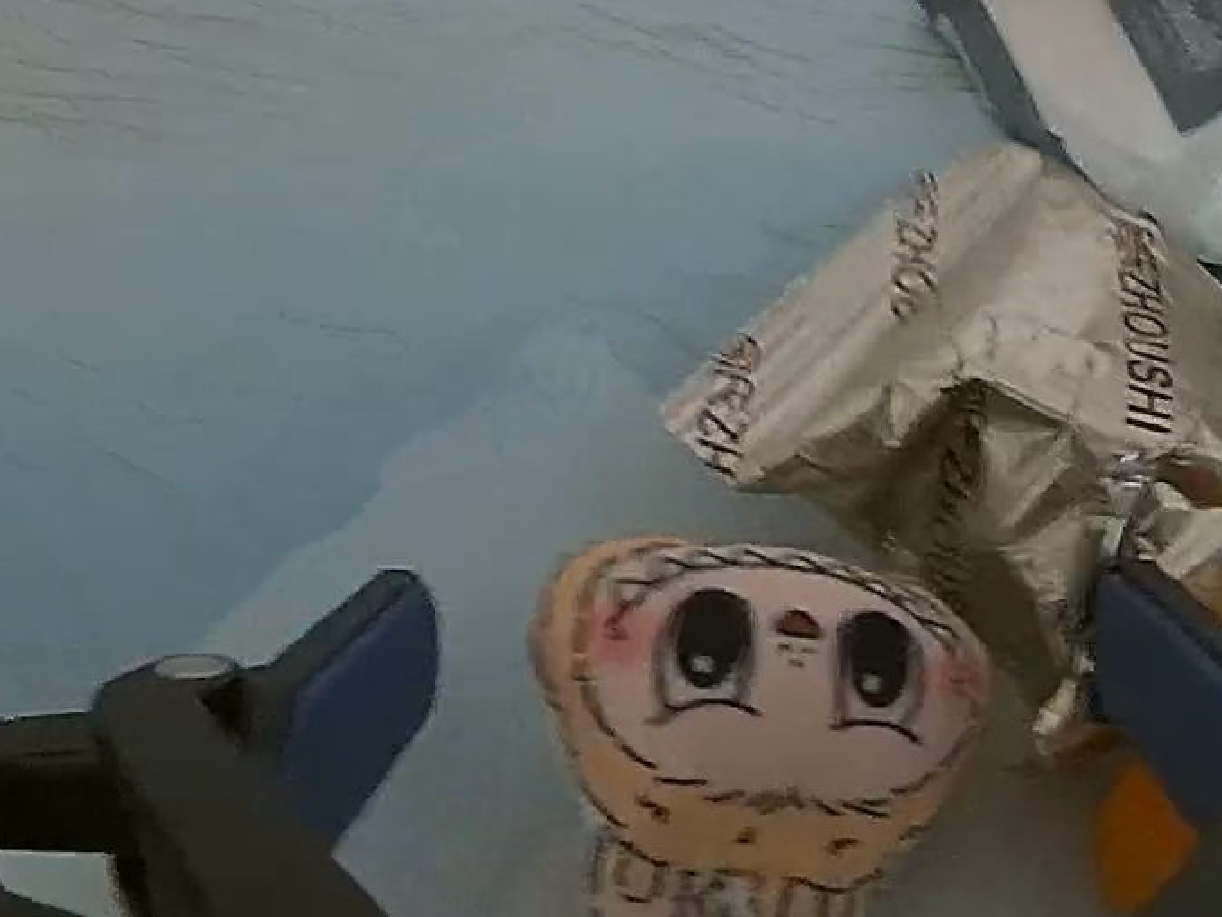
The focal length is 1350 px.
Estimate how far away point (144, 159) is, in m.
0.23
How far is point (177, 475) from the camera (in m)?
0.19
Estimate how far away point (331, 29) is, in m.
0.27
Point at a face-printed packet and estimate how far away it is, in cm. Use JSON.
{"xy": [761, 691], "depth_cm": 14.2}
